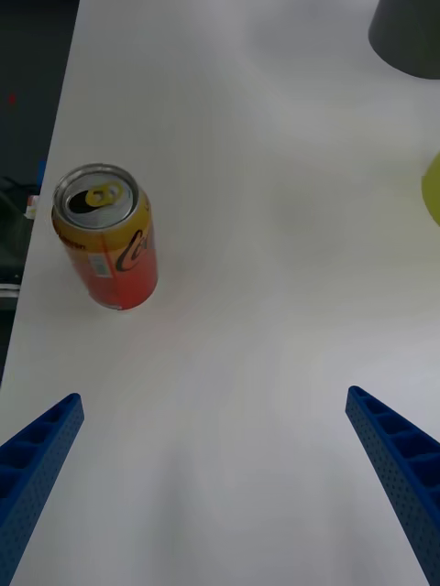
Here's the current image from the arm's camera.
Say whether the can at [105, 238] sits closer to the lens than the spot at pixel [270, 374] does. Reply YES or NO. YES.
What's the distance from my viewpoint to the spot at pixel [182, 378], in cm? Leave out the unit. 30.5
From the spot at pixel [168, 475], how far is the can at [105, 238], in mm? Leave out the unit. 182
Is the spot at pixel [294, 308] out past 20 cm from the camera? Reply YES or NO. YES.
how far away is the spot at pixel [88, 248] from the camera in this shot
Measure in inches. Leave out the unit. 9.0
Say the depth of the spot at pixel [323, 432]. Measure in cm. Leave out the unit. 30.2
